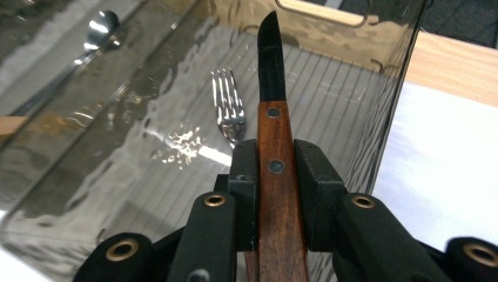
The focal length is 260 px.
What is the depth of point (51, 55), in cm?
27.6
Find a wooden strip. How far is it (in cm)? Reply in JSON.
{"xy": [452, 65], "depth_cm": 23.8}
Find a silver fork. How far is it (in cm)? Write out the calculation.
Pixel: (228, 112)
Endpoints: (216, 110), (242, 106)
Apparent size = sqrt((242 - 216)^2 + (110 - 106)^2) = 26 px
Physical size: about 2.5 cm
Depth = focal length * physical size / apparent size = 260 * 2.5 / 26 = 25.0 cm
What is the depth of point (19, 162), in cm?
15.2
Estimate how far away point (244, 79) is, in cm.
24.7
